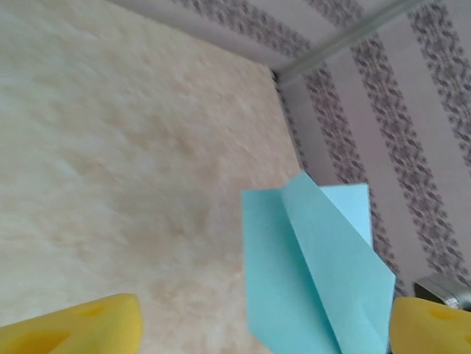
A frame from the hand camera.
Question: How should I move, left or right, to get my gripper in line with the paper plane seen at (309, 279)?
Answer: right

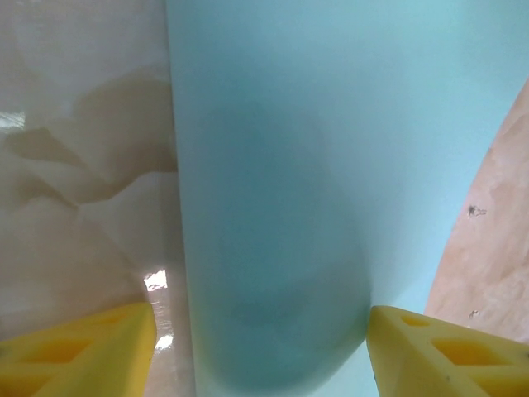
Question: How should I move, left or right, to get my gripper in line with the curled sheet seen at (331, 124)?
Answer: right

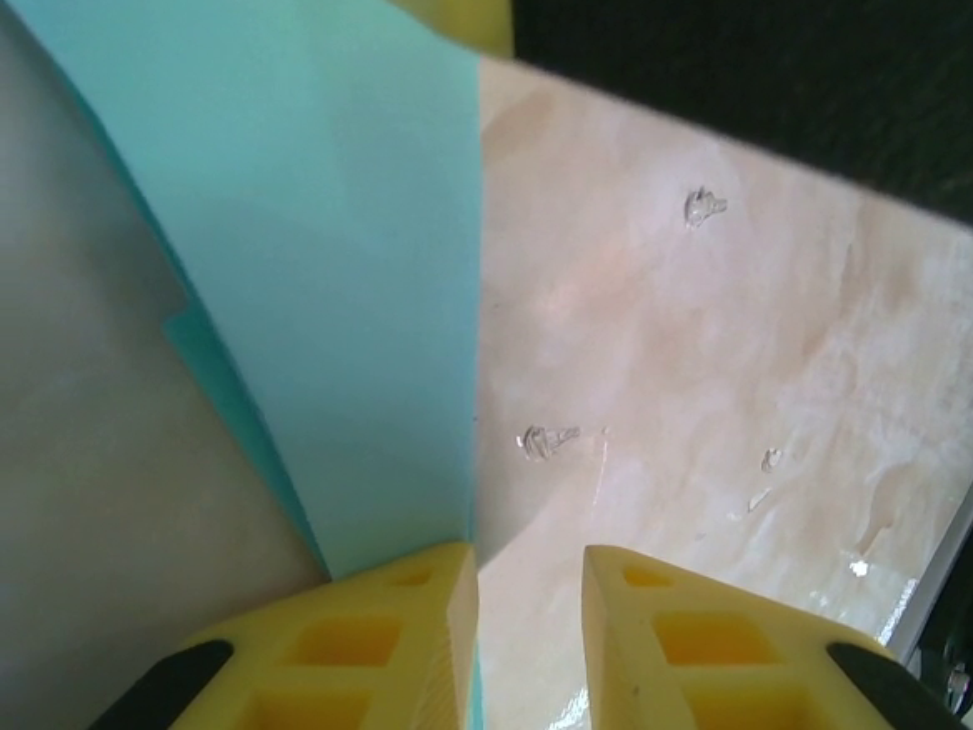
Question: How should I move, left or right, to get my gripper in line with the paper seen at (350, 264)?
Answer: left

